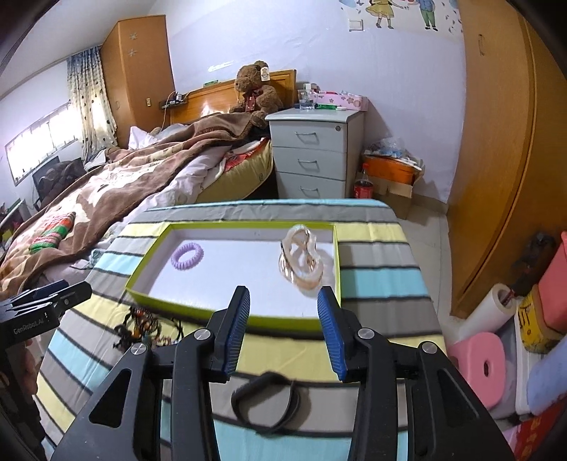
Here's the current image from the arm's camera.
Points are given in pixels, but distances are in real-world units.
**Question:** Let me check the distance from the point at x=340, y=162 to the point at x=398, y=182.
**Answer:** 15.1 inches

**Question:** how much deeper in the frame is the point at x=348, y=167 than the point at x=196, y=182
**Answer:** 7.9 inches

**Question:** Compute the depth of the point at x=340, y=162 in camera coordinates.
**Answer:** 36.5 inches

